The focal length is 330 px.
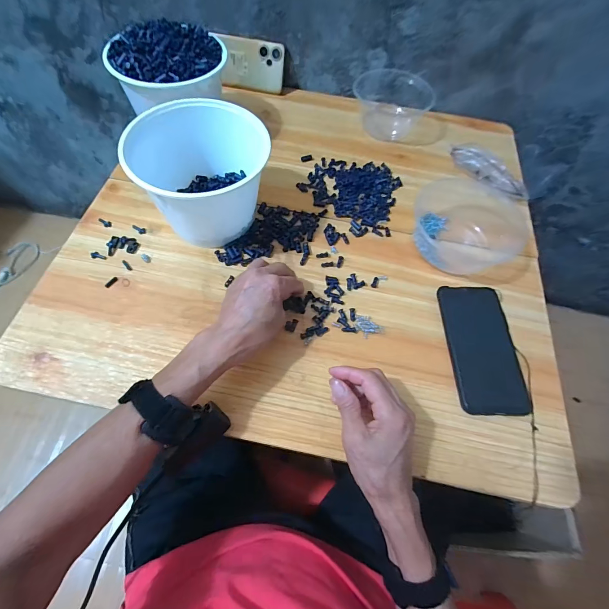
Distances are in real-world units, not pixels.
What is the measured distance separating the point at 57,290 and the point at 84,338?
7.2 cm

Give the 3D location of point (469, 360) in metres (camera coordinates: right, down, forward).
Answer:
(0.191, 0.067, 0.387)

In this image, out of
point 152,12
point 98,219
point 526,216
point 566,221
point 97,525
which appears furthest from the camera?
point 566,221

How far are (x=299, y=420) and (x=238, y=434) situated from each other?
66 mm

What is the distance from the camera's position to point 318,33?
0.60m

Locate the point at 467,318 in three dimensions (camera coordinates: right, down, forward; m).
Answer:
(0.202, 0.018, 0.416)

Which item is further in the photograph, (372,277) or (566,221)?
(566,221)

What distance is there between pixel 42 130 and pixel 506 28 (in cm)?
103.7

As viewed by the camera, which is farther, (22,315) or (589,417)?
(589,417)

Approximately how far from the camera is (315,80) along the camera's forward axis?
65.0 centimetres

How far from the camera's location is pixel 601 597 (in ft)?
2.42

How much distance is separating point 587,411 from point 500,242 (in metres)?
0.79

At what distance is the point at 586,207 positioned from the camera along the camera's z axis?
31.91 inches

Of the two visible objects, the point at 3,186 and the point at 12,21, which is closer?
the point at 12,21

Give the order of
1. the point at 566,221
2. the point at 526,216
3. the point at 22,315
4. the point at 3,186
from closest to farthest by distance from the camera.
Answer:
the point at 22,315, the point at 526,216, the point at 566,221, the point at 3,186

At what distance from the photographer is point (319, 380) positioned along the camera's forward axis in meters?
0.37

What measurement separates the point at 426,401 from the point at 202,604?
0.29 meters

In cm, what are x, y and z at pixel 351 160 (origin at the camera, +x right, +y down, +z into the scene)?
(7.8, -23.9, 56.3)

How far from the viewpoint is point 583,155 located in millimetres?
719

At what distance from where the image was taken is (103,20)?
2.057 ft

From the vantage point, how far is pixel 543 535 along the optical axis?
65.6 cm

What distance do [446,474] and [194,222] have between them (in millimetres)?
409

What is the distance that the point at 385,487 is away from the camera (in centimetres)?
27.7
